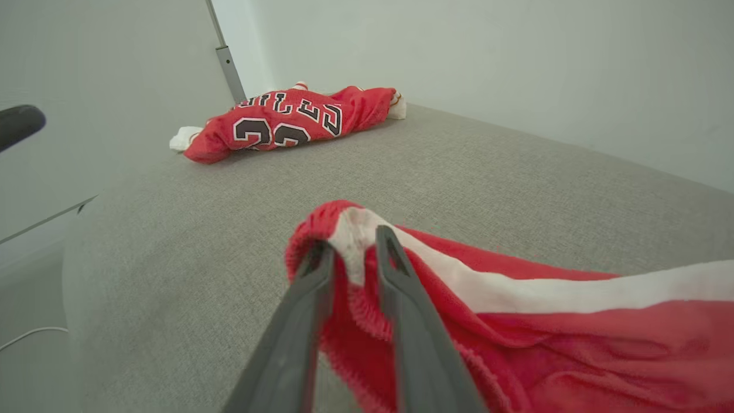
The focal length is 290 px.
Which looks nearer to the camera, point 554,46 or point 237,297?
point 237,297

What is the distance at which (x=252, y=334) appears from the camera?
17.5cm

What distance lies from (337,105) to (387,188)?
6.04 inches

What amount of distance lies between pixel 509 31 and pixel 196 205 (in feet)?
1.678

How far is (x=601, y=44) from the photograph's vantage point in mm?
379

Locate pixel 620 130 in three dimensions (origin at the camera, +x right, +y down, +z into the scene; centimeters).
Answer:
(36.9, -11.0, 41.1)

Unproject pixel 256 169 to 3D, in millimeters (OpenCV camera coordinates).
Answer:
(-121, -40, 314)

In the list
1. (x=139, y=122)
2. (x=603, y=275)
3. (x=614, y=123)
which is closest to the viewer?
(x=603, y=275)

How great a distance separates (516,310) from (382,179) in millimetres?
159

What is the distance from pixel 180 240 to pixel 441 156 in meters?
0.260

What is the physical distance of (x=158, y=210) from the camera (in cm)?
29.1

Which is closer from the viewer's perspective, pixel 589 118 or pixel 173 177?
pixel 173 177

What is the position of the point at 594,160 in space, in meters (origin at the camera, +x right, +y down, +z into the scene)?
(0.228, -0.046, 0.285)

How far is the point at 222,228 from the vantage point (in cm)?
24.9

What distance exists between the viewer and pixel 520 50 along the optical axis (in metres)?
0.452

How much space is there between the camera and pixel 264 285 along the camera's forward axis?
0.198m

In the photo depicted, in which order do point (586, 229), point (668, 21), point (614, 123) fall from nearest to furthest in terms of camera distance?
point (586, 229)
point (668, 21)
point (614, 123)

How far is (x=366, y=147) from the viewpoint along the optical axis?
12.72 inches

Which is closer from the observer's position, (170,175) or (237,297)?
(237,297)

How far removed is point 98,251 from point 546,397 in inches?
14.43

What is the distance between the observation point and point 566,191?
0.807 feet

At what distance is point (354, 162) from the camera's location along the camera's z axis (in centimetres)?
30.0

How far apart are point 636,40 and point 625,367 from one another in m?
0.425
